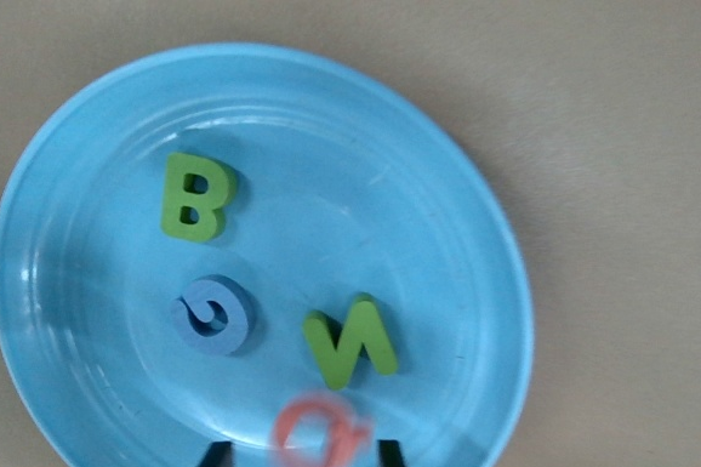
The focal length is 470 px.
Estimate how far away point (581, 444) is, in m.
0.184
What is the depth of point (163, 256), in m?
0.180
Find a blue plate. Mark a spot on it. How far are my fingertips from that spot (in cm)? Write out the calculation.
Where the fingertips would meet: at (304, 464), depth ≈ 16.4 cm
Blue plate: at (91, 365), depth ≈ 19.4 cm
Forward = object depth - fingertip depth = 19.4 - 16.4 = 3.0 cm
Right of the fingertips ≈ -9.0 cm
Down from the fingertips ≈ -3.0 cm
Straight-line distance = sqrt(forward^2 + right^2 + down^2) = sqrt(3.0^2 + (-9.0)^2 + (-3.0)^2) = 9.9 cm
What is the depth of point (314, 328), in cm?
17.3
